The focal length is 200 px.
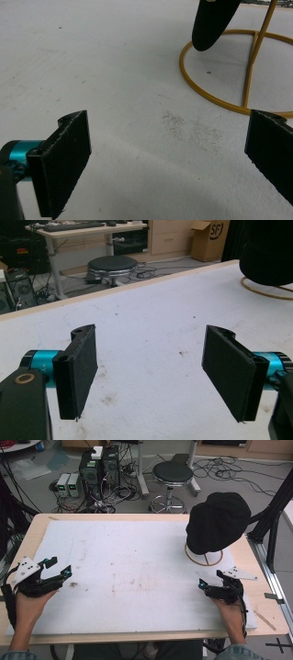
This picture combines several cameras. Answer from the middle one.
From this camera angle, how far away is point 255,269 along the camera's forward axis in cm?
48.2

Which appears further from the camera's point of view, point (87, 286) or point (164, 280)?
point (87, 286)

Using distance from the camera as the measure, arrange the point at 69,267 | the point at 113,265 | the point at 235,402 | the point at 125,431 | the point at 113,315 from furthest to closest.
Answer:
the point at 69,267, the point at 113,265, the point at 113,315, the point at 125,431, the point at 235,402

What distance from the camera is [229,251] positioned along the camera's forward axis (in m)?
1.42

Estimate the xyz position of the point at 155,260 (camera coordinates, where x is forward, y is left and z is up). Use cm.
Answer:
(299.1, -12.4, 103.5)

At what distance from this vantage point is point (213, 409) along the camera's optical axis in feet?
0.73

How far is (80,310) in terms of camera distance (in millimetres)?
396

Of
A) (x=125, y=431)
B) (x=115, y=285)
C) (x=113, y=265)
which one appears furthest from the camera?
(x=115, y=285)

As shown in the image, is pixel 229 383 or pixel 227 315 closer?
pixel 229 383

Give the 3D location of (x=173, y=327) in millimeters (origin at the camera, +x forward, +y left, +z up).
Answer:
(354, -46, 4)

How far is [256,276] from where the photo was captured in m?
0.49

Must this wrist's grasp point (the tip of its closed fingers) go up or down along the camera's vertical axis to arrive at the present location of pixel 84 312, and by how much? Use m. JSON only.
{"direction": "up", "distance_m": 0.043}

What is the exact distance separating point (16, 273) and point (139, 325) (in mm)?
1503

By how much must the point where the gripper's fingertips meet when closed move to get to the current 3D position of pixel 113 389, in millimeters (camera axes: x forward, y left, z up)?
(124, 40, -64)

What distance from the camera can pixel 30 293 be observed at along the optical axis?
142.1 centimetres

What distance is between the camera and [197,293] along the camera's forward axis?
0.48m

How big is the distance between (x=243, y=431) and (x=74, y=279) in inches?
94.58

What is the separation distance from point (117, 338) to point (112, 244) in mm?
1787

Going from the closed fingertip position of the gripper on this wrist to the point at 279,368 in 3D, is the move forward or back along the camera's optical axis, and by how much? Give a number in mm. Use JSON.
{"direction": "back", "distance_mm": 34}

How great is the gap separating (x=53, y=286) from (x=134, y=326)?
1906 mm

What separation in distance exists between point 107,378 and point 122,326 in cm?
12.0

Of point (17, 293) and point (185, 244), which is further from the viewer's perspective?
point (185, 244)

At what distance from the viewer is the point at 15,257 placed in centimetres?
218.8

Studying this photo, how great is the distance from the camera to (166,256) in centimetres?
306.4

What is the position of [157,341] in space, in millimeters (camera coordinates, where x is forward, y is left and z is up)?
(319, -17, -18)

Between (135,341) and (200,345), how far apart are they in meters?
0.10

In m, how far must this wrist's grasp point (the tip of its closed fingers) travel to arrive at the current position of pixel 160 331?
0.23
